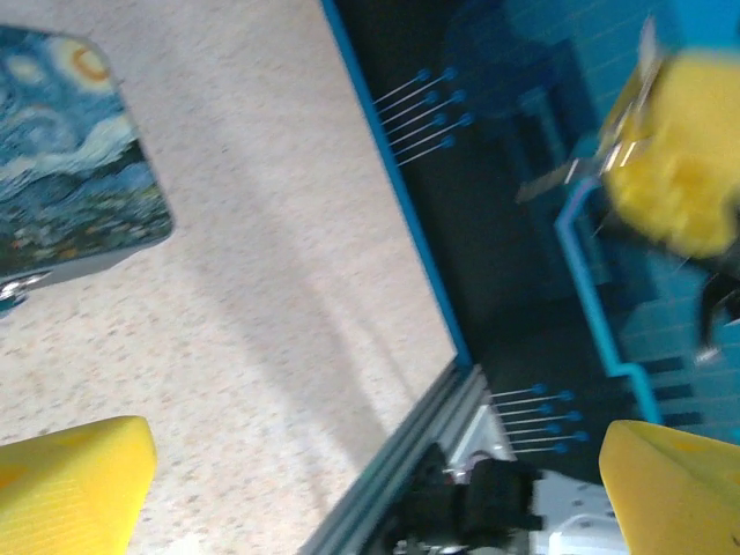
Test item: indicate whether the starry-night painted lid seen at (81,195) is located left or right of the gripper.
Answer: left
